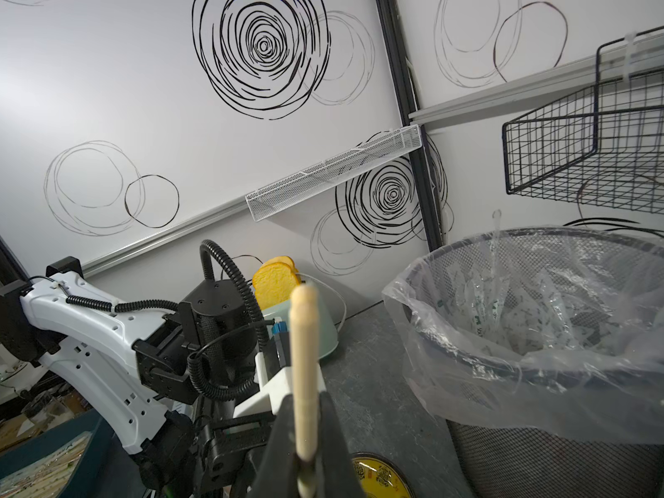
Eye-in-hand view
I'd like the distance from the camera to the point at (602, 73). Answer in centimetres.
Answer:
39.4 cm
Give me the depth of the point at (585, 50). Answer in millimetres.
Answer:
425 mm
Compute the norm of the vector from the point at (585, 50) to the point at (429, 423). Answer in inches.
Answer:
22.2 in
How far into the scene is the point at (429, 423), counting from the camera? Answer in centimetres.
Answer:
47.9 cm
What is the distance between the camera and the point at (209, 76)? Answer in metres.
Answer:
0.607 m
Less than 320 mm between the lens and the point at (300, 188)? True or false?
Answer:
false
